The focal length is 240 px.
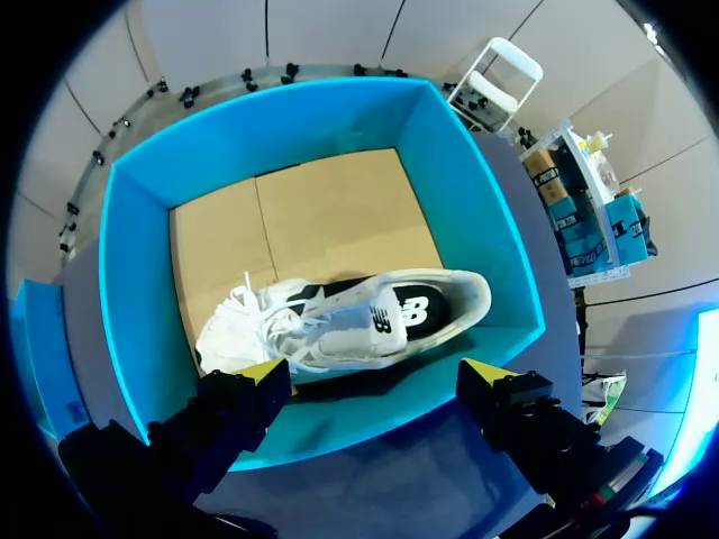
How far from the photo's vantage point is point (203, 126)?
5.89 inches

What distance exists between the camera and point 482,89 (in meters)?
1.044

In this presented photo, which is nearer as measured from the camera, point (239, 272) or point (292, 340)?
point (292, 340)

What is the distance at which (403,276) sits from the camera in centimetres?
20.3

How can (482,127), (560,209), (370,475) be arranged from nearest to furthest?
1. (370,475)
2. (560,209)
3. (482,127)

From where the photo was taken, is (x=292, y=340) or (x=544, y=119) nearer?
(x=292, y=340)

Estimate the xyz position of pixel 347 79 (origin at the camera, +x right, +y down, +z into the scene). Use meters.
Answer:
(-0.028, -0.200, 0.177)

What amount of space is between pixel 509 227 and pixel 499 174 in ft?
0.923

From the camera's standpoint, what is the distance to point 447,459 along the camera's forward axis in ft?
0.894

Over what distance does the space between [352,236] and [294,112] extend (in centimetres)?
16.6

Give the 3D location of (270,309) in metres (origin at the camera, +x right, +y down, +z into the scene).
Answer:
(-0.090, 0.028, 0.188)

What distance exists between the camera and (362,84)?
18.6 centimetres

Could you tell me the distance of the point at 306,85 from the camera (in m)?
0.166

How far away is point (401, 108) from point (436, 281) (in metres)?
0.217

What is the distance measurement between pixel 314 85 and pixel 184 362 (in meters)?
0.332

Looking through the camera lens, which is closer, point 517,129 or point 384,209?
point 384,209

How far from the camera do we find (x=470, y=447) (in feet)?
0.931

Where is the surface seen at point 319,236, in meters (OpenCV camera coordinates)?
(-0.069, -0.049, 0.283)

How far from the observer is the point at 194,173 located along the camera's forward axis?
20.3 centimetres

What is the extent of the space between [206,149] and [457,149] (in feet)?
0.896

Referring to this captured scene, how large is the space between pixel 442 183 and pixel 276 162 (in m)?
0.213

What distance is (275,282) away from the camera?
0.862 ft

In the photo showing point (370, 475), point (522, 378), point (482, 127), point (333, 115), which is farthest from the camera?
point (482, 127)
